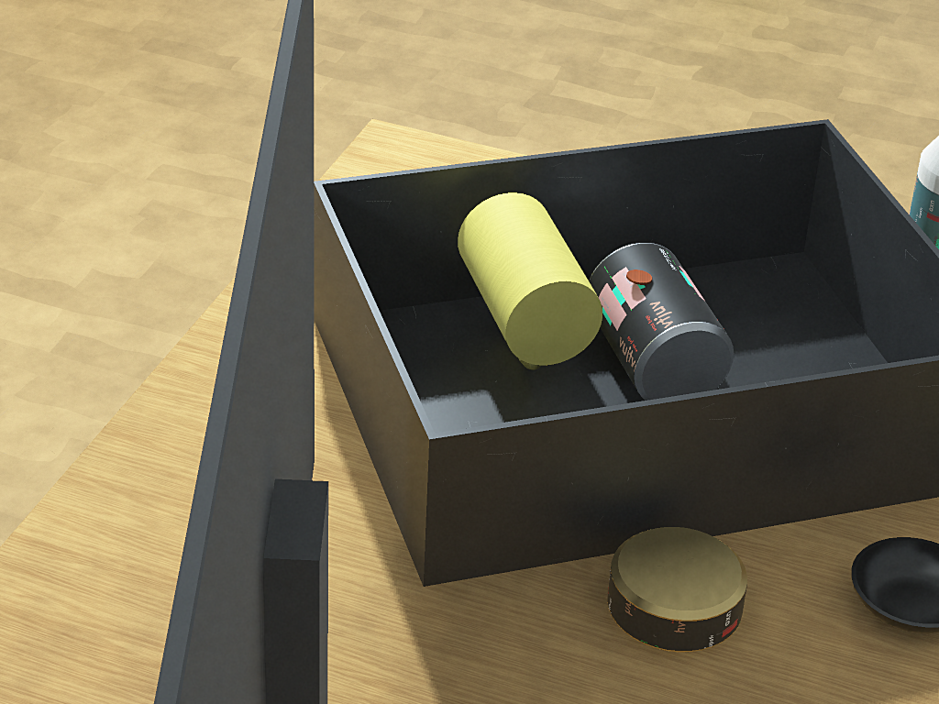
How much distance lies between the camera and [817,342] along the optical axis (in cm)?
156.2

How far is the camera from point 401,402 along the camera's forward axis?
132.3 centimetres

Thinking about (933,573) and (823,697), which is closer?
(823,697)

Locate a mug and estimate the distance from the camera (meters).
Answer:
(529, 280), 1.430 meters

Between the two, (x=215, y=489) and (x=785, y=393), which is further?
(x=785, y=393)

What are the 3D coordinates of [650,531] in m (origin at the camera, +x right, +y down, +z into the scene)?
(0.115, 0.114, 1.334)

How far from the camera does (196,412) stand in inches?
57.82

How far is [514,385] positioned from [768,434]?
0.742ft

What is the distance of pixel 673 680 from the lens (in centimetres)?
127.8

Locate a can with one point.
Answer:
[677, 589]

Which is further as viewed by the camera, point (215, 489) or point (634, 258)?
point (634, 258)

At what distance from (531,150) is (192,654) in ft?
8.17

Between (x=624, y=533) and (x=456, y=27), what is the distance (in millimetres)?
2189

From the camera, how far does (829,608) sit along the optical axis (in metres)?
1.33

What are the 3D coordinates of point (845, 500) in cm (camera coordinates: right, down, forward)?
(25.0, 9.9, 140.3)

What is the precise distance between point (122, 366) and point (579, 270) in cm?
132.5

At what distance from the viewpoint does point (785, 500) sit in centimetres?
138.6

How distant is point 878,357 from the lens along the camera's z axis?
61.05 inches

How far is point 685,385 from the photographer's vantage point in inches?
58.06
